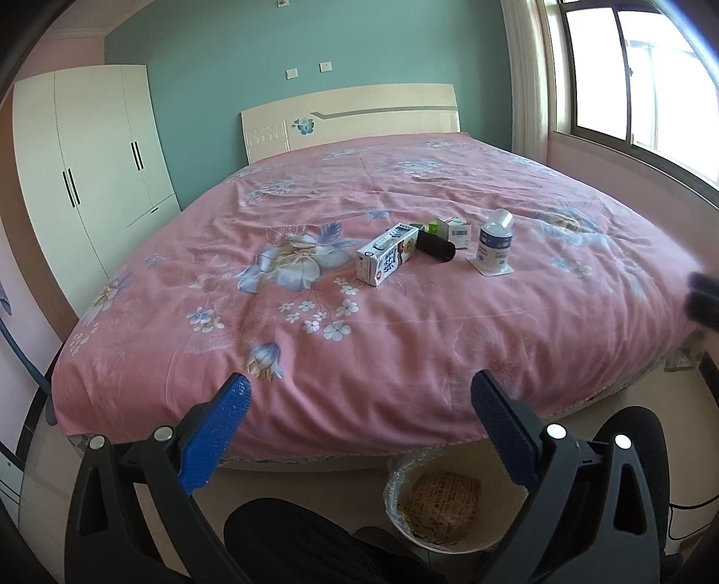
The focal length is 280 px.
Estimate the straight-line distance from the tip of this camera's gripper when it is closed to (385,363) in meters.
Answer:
0.173

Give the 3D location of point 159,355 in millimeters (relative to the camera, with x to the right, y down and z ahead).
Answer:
(-298, 83, 317)

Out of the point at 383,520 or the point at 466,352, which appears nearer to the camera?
the point at 466,352

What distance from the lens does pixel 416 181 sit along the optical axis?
809 millimetres

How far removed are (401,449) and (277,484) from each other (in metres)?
0.566

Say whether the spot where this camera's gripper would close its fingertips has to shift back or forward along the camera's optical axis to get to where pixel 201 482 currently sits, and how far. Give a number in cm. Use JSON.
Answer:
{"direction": "back", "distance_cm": 6.9}

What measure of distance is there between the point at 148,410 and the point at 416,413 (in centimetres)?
35.9

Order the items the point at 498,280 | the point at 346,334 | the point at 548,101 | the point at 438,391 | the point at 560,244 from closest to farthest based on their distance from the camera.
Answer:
the point at 438,391 < the point at 346,334 < the point at 498,280 < the point at 560,244 < the point at 548,101

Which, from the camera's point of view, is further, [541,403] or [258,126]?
[258,126]

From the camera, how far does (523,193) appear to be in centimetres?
66.3

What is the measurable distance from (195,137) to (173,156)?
0.303 m

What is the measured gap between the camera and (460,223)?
1.430 feet

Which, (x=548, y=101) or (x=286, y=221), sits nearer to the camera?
(x=286, y=221)

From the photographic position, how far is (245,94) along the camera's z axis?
1.652 m

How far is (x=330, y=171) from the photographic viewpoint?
1.104m

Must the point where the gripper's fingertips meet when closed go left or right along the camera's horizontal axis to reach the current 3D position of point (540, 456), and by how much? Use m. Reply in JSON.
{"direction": "right", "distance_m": 0.052}

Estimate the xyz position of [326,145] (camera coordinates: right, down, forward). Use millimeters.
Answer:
(-279, -1187, 1881)

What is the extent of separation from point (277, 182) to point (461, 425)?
47.01 inches

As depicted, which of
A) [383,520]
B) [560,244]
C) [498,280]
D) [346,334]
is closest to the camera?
[346,334]

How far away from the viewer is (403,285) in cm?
38.1

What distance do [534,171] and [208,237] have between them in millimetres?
1214

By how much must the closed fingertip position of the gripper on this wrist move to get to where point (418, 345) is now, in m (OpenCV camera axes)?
(0.063, 0.018, 0.174)

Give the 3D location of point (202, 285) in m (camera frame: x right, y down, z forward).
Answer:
(-0.311, -0.027, 0.469)

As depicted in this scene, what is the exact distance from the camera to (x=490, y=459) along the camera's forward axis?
1.464 ft

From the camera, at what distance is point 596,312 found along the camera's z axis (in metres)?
0.291

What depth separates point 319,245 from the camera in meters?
0.520
